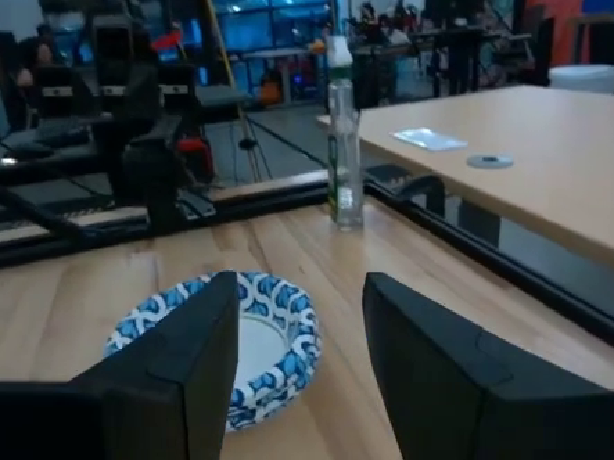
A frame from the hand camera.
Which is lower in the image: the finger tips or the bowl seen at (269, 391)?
The bowl seen at (269, 391) is lower in the image.
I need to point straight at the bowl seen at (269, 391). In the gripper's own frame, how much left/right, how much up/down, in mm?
Move 3 mm left and 176 mm down.
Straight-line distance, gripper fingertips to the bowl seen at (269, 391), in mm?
About 237 mm from the bowl seen at (269, 391).
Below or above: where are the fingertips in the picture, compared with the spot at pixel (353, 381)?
The fingertips appear above the spot at pixel (353, 381) in the picture.
